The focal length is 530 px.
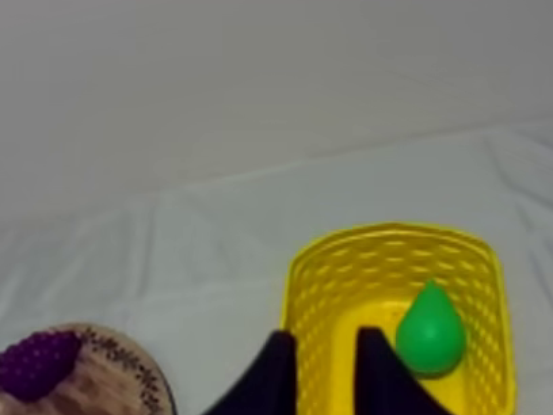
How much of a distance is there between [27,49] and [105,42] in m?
0.100

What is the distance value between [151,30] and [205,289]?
0.298m

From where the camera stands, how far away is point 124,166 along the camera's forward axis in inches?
27.16

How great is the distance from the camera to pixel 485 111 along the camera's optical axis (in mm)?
650

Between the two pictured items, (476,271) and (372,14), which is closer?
(476,271)

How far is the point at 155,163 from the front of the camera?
0.689 m

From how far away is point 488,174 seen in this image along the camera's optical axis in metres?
0.602

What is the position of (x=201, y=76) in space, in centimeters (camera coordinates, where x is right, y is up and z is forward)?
(-9.1, 15.4, 60.9)

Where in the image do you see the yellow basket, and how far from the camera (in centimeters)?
(492, 335), 38.8 centimeters

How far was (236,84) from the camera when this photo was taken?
0.619 metres

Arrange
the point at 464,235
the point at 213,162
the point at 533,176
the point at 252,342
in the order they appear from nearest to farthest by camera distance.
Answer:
the point at 464,235, the point at 252,342, the point at 533,176, the point at 213,162

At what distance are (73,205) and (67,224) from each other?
3.1 cm

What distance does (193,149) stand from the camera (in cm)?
67.8

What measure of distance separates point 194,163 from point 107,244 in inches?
6.17

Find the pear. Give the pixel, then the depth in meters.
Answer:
[430,332], 0.426 meters

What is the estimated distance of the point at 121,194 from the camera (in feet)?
2.350

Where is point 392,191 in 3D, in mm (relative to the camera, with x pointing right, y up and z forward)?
(138, 19, 618)

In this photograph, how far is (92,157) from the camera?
2.221 ft

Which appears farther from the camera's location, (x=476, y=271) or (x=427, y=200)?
(x=427, y=200)
